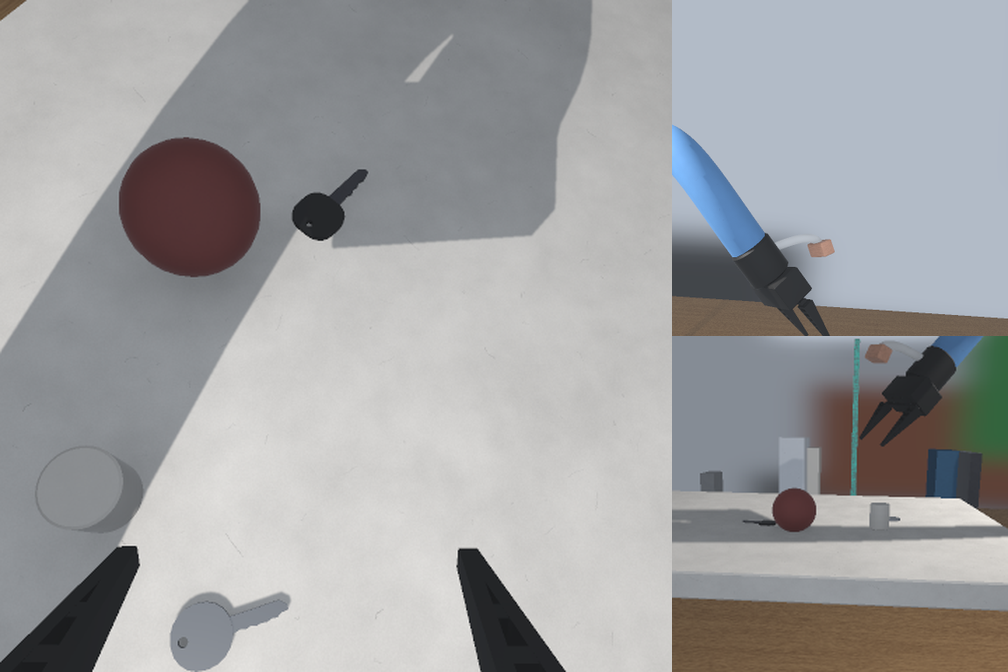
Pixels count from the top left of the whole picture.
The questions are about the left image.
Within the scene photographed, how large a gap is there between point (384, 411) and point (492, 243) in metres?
0.12

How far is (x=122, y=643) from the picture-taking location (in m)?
0.22

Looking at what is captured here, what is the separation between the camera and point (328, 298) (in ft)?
0.95

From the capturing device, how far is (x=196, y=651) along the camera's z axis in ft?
0.73

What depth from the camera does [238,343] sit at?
27.6 centimetres

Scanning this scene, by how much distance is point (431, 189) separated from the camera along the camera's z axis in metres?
0.33

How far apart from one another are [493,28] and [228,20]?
18.5cm

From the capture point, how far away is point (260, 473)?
0.25m

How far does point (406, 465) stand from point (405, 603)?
6.1 centimetres

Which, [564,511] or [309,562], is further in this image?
[564,511]

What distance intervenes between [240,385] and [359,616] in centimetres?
11.8

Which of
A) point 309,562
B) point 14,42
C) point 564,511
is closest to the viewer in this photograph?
point 309,562

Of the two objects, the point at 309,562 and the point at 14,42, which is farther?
the point at 14,42

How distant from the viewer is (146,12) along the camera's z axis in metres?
0.35

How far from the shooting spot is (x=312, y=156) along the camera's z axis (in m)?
0.32

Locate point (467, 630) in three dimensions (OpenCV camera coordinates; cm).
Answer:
(5.9, 13.1, 23.9)

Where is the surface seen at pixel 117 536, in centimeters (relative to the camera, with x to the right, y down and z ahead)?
(-9.4, 8.7, 23.8)
